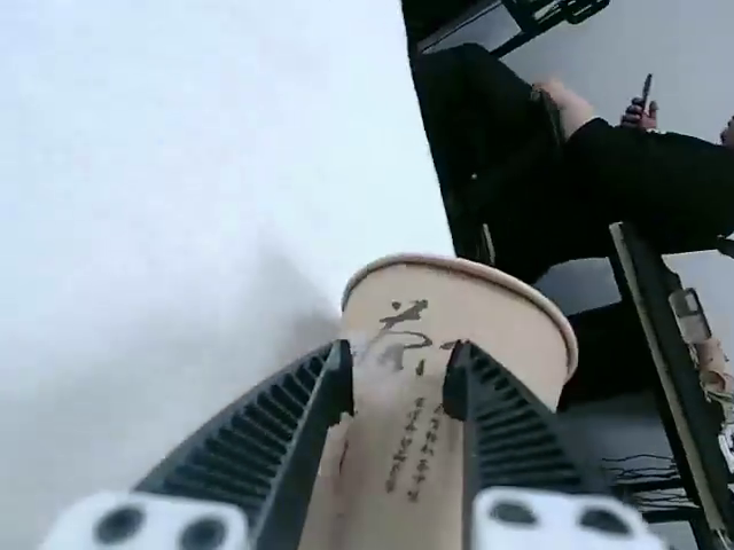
- 3D distance between pixel x=360, y=164 and pixel x=154, y=196: 11.4 cm
- depth to pixel x=360, y=164: 24.3 cm
- pixel x=711, y=85 camera range: 156.3 cm
- pixel x=711, y=85 distance from pixel x=707, y=88: 1.5 cm
- depth order pixel x=154, y=196 vs pixel x=707, y=88 - farther: pixel x=707, y=88
- distance pixel x=305, y=260 to pixel x=404, y=198: 9.2 cm
- pixel x=404, y=198 camera distance: 26.8 cm
